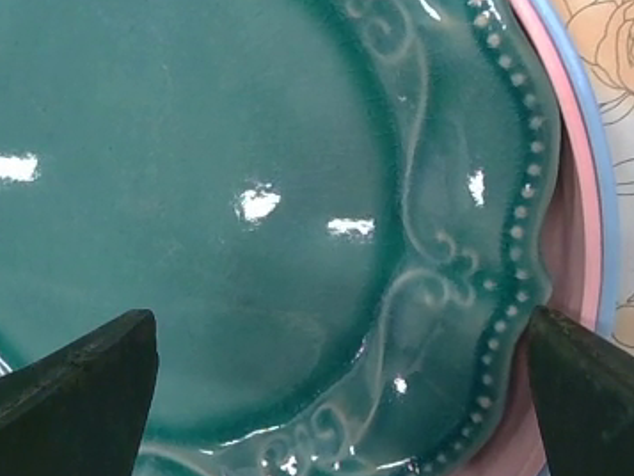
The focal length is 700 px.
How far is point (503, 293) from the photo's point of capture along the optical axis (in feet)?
0.466

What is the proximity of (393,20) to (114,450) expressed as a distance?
96mm

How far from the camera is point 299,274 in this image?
0.170 m

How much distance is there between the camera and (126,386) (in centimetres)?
12.9

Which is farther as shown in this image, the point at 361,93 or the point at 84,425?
the point at 361,93

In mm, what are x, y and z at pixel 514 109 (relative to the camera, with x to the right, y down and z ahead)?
(38, -25, 133)

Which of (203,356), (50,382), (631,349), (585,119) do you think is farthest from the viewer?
(203,356)

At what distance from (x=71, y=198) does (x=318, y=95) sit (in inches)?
3.13

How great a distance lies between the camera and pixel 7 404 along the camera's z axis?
94 millimetres

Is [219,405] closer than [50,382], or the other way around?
[50,382]

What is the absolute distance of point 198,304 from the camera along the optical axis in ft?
0.605

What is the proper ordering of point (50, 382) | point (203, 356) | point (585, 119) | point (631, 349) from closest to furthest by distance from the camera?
point (50, 382) < point (585, 119) < point (631, 349) < point (203, 356)

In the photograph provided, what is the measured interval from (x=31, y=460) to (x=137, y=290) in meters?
0.101

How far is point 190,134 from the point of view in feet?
0.564

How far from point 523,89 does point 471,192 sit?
2.2 centimetres

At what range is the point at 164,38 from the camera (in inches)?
6.62

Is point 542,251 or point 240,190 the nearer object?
point 542,251

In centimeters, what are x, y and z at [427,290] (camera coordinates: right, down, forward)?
(2.4, 1.1, 15.1)

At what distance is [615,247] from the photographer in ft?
0.508

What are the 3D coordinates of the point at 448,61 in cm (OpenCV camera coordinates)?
(2.6, -3.4, 13.5)

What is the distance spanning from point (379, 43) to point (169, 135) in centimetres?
6.0

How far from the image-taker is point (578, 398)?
0.115 m

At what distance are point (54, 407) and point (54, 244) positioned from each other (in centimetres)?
10.8
